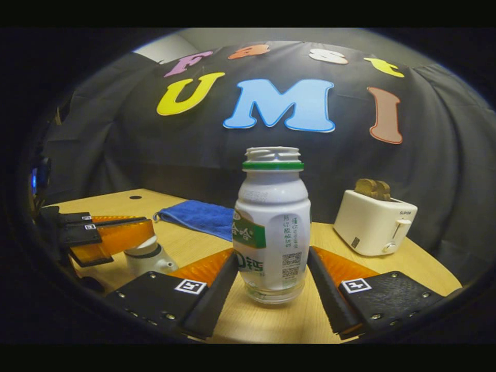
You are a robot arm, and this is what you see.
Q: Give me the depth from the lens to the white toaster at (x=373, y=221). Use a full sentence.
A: Measured from the camera, the white toaster at (x=373, y=221) is 255 millimeters away.
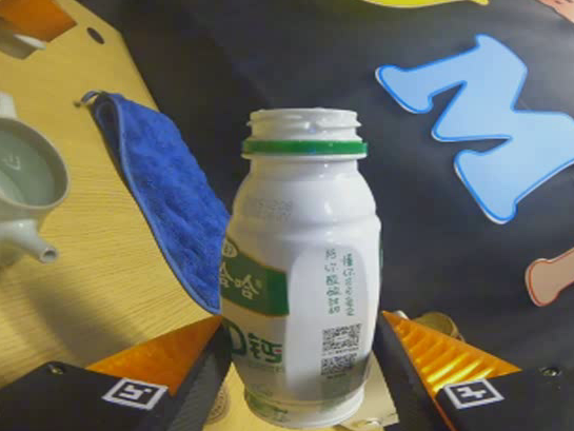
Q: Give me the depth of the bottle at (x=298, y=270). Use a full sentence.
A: Measured from the camera, the bottle at (x=298, y=270) is 95 millimeters away.
